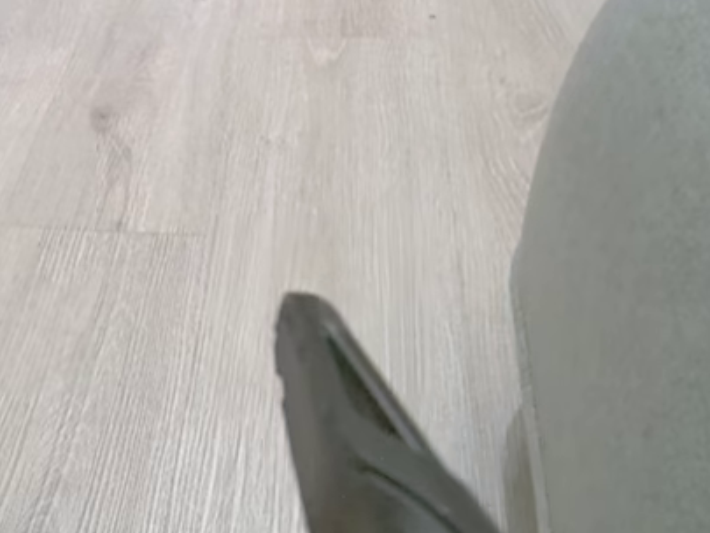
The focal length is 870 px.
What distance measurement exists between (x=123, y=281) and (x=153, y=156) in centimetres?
15.0

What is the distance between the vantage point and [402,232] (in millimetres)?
705

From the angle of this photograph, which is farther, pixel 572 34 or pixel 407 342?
pixel 572 34

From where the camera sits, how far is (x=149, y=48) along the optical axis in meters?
0.87

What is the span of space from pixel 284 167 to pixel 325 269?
122mm

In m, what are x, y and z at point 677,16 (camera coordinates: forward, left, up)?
(0.333, -0.107, 0.086)

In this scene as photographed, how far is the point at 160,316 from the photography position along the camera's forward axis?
24.64 inches

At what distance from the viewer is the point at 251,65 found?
2.823 ft

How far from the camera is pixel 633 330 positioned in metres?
0.31

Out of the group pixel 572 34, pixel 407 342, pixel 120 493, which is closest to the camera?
pixel 120 493

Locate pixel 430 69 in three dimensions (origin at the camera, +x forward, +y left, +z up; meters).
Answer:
(0.864, -0.069, 0.186)

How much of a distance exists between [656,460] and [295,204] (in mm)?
466

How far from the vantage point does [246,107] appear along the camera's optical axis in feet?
2.65

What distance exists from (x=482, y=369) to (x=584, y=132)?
265 mm

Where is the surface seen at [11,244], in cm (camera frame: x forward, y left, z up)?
(66.6, 27.1, 1.4)

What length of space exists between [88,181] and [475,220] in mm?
313

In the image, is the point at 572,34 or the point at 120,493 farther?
the point at 572,34

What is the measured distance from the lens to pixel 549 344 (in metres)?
0.40

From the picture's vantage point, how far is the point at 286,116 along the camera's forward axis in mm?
802

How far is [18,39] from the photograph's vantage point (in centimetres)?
88.1

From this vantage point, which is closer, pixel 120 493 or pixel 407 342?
pixel 120 493

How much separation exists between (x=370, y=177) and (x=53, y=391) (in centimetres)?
31.7

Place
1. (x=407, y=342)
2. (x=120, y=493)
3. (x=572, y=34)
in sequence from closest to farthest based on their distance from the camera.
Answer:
1. (x=120, y=493)
2. (x=407, y=342)
3. (x=572, y=34)
